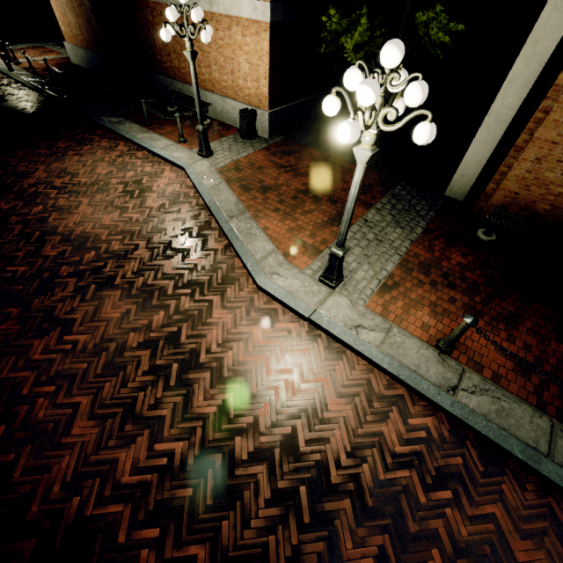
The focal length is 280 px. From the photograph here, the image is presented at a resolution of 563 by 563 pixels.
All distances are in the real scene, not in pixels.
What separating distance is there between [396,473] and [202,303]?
157 inches

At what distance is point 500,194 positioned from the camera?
6.86m

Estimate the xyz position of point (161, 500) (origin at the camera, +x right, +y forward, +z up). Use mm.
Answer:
(-1422, 3334, -2599)

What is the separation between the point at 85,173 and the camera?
321 inches

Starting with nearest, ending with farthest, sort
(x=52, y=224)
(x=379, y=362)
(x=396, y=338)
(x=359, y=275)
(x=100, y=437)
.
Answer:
(x=100, y=437) < (x=379, y=362) < (x=396, y=338) < (x=359, y=275) < (x=52, y=224)

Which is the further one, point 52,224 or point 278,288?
point 52,224

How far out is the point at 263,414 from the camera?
4.03 m

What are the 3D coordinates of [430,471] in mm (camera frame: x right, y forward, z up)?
(1946, 3674, -2486)

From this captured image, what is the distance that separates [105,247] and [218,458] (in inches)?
196

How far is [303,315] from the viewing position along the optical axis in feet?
16.6

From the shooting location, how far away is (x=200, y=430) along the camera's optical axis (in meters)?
3.85

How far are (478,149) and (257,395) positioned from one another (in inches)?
315

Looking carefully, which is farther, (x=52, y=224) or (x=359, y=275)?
(x=52, y=224)

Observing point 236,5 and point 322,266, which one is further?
point 236,5

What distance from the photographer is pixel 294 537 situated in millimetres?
3182

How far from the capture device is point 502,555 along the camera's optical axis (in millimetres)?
3174

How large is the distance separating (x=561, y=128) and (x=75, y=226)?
10590 millimetres

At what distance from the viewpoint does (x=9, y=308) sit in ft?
16.4

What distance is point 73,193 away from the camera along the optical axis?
7.44m

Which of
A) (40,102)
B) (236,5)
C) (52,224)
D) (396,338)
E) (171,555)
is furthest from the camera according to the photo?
(40,102)

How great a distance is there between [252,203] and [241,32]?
575 centimetres

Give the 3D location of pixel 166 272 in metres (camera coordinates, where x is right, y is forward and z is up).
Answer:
(-2.35, 5.76, 0.19)

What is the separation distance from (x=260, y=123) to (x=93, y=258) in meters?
7.25
